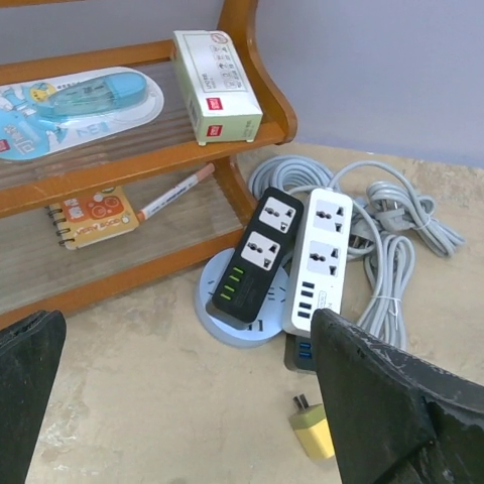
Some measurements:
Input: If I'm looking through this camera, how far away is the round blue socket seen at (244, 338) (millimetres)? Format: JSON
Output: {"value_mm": 449}
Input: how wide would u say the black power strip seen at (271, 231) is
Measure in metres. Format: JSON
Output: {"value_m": 0.048}
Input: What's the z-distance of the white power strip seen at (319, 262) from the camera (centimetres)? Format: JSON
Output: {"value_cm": 45.1}
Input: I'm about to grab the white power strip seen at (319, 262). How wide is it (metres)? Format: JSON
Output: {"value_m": 0.053}
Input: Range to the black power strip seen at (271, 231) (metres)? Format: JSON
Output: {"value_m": 0.468}
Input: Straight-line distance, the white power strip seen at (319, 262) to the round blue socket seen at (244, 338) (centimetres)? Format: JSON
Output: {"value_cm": 11.0}
